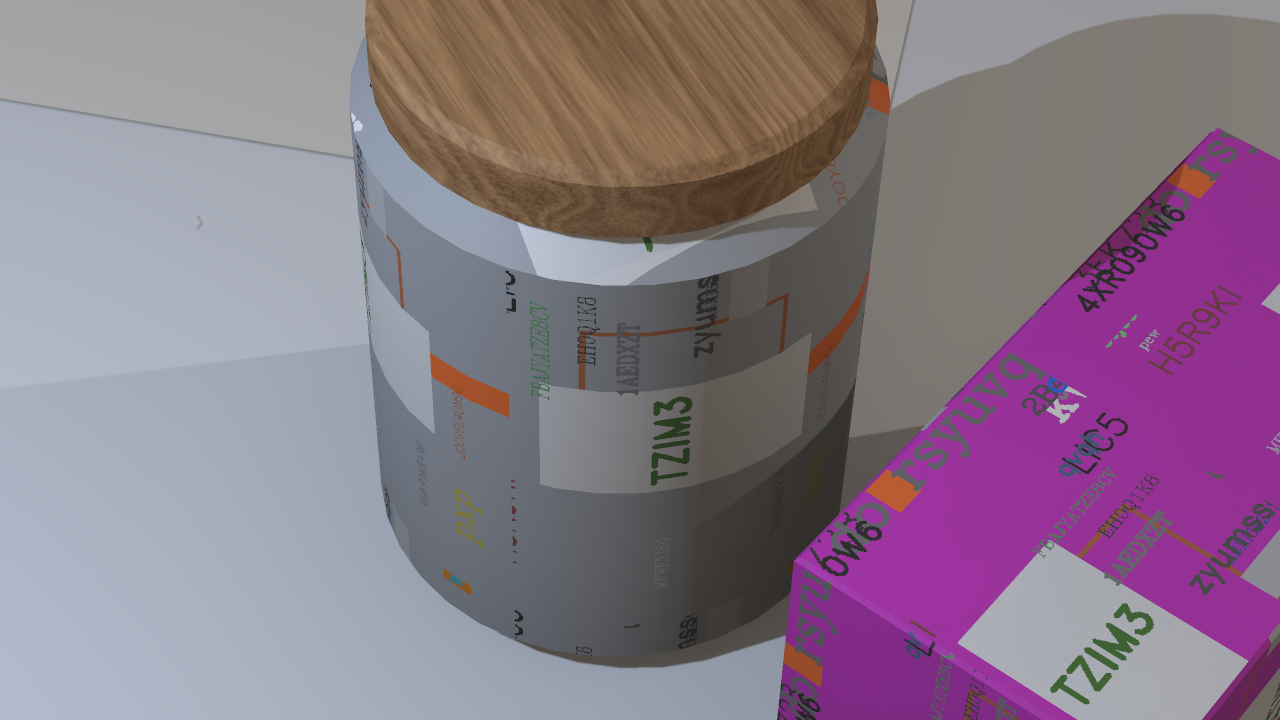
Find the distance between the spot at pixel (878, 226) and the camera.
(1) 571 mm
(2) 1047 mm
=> (1)
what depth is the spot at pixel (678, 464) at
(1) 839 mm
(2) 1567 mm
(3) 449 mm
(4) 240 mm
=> (3)
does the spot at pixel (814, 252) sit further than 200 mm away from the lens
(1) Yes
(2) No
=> (1)
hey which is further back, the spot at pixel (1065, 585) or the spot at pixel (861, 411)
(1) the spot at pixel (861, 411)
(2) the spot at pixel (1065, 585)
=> (1)
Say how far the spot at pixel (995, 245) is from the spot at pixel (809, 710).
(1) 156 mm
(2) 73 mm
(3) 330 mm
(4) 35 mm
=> (1)
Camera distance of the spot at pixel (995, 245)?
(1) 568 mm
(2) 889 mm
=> (1)
